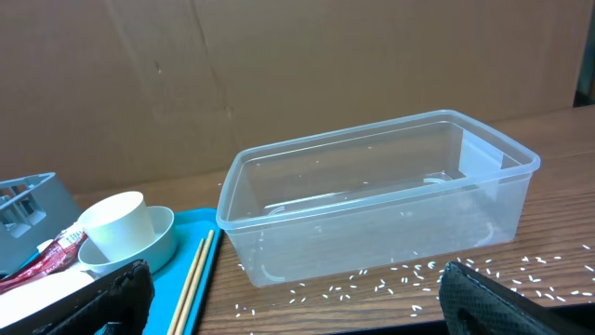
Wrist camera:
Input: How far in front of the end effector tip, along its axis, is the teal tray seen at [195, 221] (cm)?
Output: 32.7cm.
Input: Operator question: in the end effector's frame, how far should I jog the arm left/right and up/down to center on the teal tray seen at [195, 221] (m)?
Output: Left: 0.160m / down: 0.209m.
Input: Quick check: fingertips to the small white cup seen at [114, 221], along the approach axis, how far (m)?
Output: 0.220m.
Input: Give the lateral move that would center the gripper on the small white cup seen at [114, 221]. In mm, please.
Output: Left: 214mm.
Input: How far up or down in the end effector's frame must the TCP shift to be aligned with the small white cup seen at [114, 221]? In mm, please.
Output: Down: 135mm.
